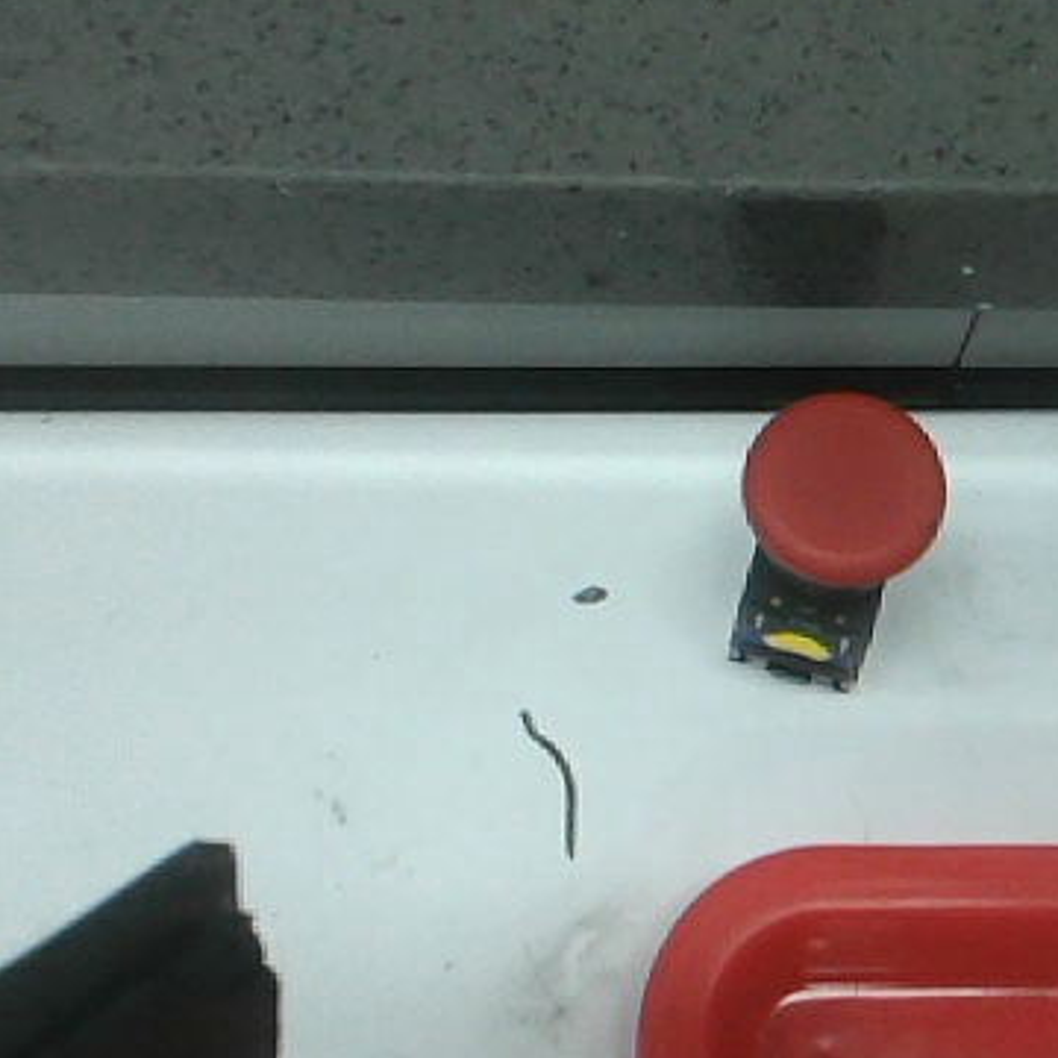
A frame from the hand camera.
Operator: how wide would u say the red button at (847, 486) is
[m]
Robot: around 0.037 m
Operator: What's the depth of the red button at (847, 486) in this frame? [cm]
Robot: around 26.6 cm
